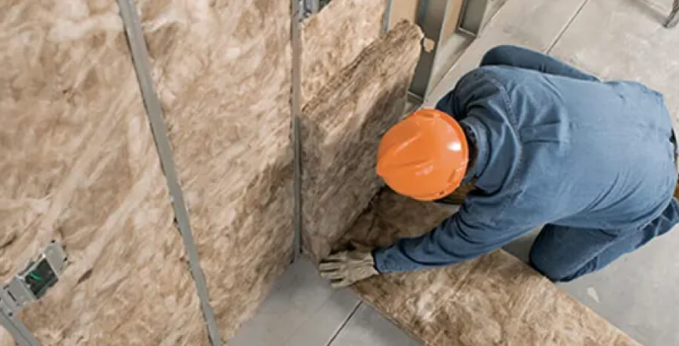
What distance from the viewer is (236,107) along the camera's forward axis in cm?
210

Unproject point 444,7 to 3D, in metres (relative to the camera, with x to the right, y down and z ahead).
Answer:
(0.49, -0.79, 3.32)

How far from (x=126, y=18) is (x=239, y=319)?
79.2 inches

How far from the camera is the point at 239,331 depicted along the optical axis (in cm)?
326

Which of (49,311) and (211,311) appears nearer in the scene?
(49,311)

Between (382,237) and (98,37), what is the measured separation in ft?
7.23

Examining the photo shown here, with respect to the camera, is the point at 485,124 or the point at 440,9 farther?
the point at 440,9

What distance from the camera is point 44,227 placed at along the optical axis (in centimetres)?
160

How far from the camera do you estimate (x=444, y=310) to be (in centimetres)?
323

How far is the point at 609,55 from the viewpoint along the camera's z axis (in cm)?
432

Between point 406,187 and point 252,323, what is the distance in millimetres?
1303

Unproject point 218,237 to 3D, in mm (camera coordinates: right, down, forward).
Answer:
(-445, 237, 2498)

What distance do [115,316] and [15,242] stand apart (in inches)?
26.8

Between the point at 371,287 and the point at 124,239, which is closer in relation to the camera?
the point at 124,239

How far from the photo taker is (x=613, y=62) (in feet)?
14.1

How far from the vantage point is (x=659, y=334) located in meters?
3.48

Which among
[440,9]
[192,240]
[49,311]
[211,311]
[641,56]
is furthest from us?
[641,56]

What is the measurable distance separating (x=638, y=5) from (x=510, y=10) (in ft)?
2.63

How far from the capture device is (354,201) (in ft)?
10.8

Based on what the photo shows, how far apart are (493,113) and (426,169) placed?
37 cm

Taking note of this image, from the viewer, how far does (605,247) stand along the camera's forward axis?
3.16 metres

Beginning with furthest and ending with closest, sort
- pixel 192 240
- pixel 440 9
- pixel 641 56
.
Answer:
pixel 641 56
pixel 440 9
pixel 192 240

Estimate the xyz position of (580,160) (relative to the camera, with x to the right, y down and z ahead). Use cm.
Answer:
(83, -5, 250)
